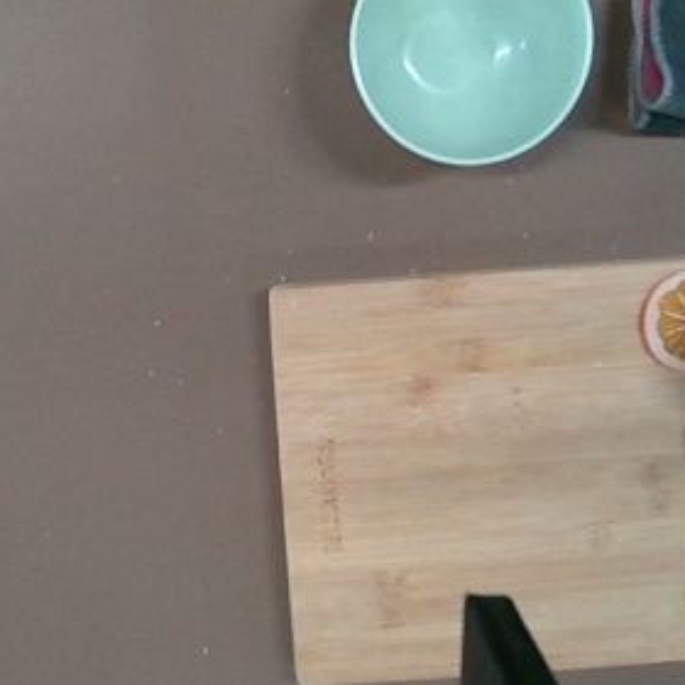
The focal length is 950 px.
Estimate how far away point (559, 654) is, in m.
0.55
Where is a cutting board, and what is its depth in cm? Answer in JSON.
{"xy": [485, 439], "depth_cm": 53.1}
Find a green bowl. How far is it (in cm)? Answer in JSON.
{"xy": [470, 42], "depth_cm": 50.4}
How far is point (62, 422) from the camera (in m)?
0.55
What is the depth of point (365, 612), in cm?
54.7
